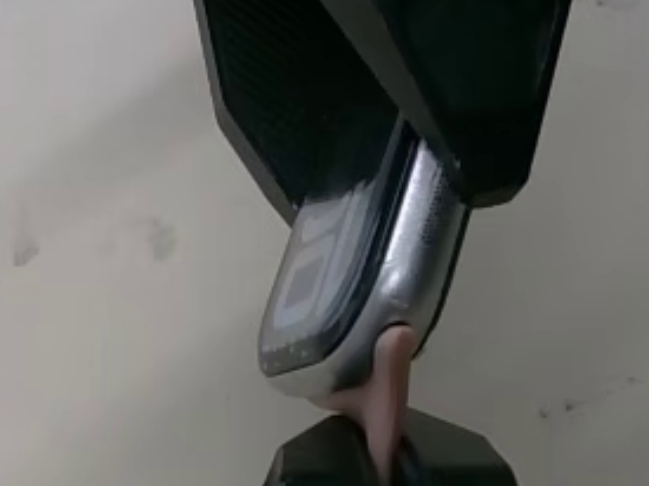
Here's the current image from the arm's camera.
Q: The pink strap at column 390, row 381 — depth (cm)?
A: 8.4 centimetres.
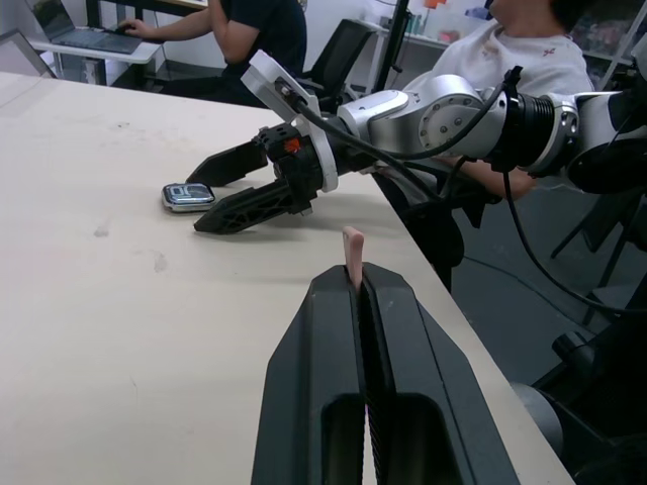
Q: The surface at column 358, row 141 — depth (cm)?
A: 29.0 centimetres.
